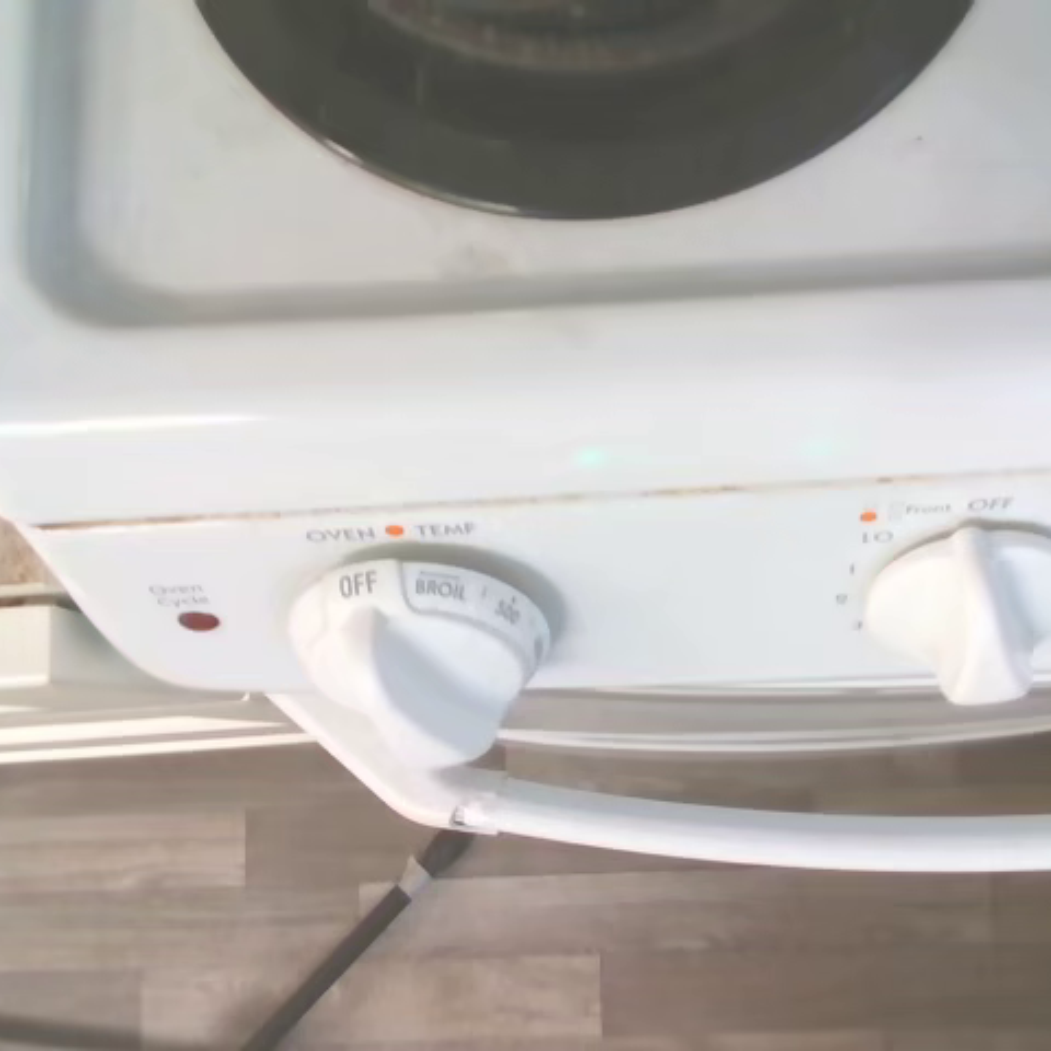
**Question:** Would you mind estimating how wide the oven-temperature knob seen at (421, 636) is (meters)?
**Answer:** I'd estimate 0.055 m.

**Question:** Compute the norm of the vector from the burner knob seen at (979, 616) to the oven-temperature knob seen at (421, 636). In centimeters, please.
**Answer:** Around 12.3 cm.

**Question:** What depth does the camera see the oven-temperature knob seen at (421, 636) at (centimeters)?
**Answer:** The camera is 29.4 cm from the oven-temperature knob seen at (421, 636).

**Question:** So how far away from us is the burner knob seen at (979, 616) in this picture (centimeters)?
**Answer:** 28.7 cm.

